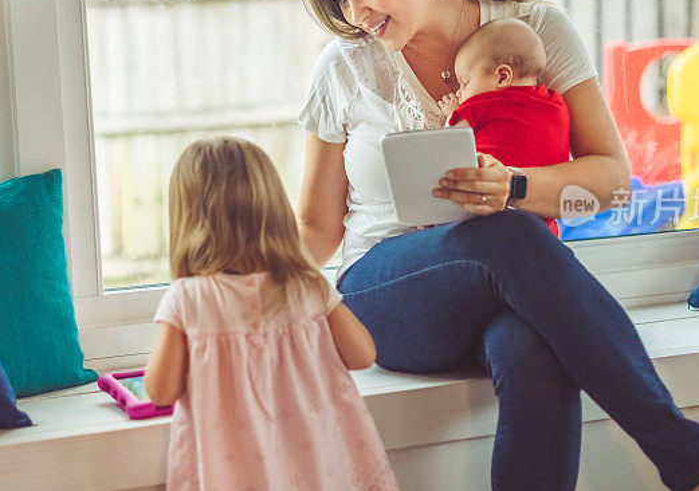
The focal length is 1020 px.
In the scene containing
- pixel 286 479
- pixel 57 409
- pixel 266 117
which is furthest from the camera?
pixel 266 117

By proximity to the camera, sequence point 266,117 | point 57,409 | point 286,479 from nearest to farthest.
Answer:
point 286,479 → point 57,409 → point 266,117

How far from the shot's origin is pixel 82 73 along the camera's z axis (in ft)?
6.07

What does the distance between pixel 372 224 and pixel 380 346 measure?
0.25 m

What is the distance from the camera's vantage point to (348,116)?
6.11ft

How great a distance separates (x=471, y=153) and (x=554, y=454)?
0.44 m

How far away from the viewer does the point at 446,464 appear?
5.50 ft

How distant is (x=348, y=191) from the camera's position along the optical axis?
76.9 inches

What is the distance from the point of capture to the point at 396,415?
162 centimetres

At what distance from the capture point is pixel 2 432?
4.90 feet

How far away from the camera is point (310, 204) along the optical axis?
1.93 meters

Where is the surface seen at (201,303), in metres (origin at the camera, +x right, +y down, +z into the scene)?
(-0.20, 0.08, 1.37)

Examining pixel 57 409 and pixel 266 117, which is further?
pixel 266 117

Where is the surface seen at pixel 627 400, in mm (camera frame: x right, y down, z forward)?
(382, 213, 1430)

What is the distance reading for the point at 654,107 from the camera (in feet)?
7.61

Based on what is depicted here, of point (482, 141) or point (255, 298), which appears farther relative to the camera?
point (482, 141)

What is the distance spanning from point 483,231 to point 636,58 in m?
0.96

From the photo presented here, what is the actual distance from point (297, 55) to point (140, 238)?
49 cm

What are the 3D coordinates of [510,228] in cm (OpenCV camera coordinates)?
(24, -3, 152)

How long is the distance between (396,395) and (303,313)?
0.92 ft

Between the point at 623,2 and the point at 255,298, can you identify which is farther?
the point at 623,2

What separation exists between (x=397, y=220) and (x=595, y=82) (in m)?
0.45

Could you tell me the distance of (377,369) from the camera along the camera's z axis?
1766mm
